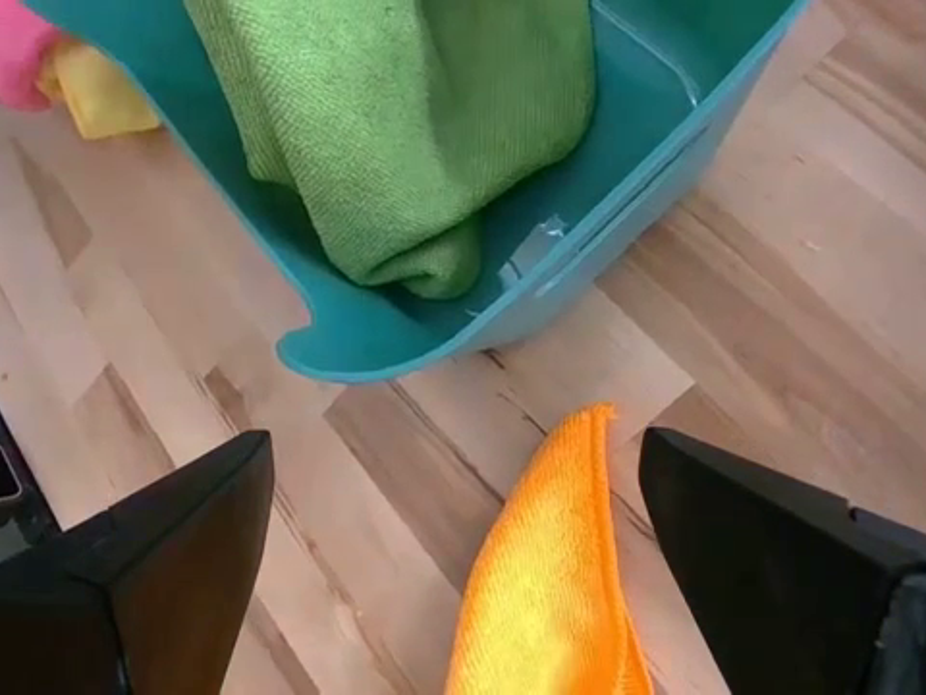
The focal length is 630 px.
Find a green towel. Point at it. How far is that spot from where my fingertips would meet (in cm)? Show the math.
Where the fingertips would meet: pixel (466, 457), depth ≈ 10.9 cm
Green towel: pixel (408, 99), depth ≈ 21.8 cm
Ahead = object depth − fingertip depth = 21.8 − 10.9 = 10.9 cm
Right of the fingertips ≈ -1.0 cm
Down from the fingertips ≈ -10.6 cm
Total distance = √(ahead² + right² + down²) = √(10.9² + (-1.0)² + (-10.6)²) = 15.2 cm
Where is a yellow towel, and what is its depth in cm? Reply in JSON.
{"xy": [81, 80], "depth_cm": 32.2}
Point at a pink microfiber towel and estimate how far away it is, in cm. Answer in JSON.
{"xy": [0, 35], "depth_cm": 30.7}
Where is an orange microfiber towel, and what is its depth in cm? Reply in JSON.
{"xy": [544, 643], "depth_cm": 24.7}
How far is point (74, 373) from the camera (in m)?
0.380
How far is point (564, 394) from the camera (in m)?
0.260
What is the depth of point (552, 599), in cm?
24.9
